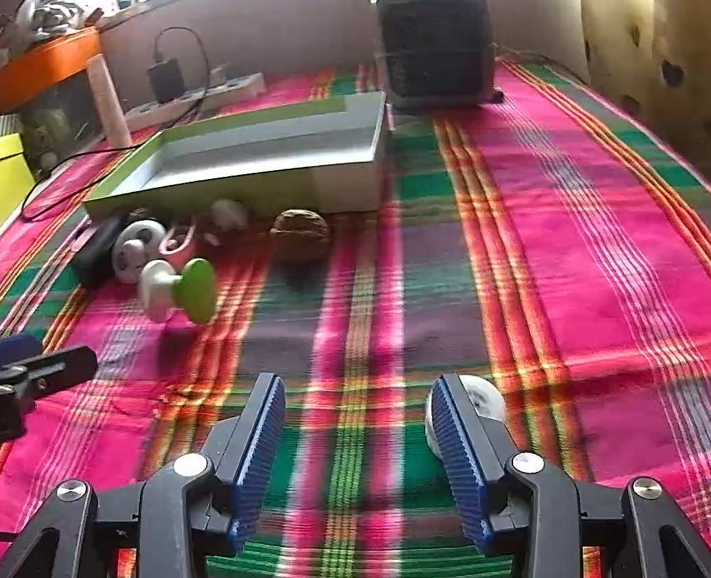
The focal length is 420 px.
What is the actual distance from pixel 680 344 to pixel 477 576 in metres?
0.14

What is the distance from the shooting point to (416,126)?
35.8cm

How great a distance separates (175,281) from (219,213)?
7.4cm

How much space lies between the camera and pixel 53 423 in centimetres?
16.9

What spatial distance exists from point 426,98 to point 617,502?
1.272 ft

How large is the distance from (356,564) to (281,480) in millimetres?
42

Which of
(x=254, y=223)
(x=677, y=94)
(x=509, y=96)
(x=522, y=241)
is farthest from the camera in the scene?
(x=677, y=94)

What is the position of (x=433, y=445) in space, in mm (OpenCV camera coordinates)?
(28, 56, 139)

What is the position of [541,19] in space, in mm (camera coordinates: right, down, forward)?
(331, -475, 570)

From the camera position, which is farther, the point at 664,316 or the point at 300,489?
the point at 664,316

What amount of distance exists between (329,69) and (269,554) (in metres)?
0.69

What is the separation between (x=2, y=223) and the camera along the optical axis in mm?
423

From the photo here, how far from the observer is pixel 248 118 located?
0.38 metres

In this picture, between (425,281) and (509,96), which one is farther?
(509,96)

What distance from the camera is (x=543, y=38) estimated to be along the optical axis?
1.934 ft

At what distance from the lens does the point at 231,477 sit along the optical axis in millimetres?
73

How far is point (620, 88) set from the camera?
1.990ft

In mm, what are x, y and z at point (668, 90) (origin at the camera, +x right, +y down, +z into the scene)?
(555, -347, 515)

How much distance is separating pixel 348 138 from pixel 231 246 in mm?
162

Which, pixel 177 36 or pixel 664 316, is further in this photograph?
pixel 177 36

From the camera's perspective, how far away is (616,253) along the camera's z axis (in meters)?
0.20

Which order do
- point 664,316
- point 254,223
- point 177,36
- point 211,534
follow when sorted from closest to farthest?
point 211,534 < point 664,316 < point 254,223 < point 177,36

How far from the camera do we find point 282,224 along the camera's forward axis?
221 millimetres
